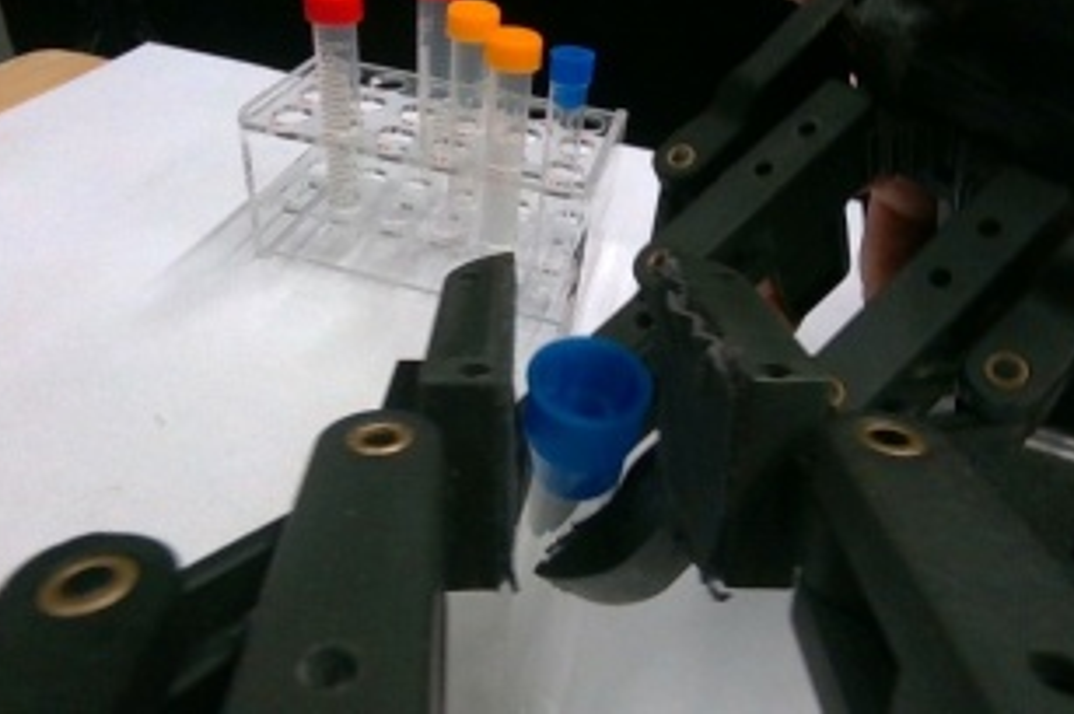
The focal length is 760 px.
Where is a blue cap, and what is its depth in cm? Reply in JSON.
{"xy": [585, 404], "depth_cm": 11.0}
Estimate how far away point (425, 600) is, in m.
0.052
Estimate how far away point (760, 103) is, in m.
0.139
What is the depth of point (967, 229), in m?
0.111
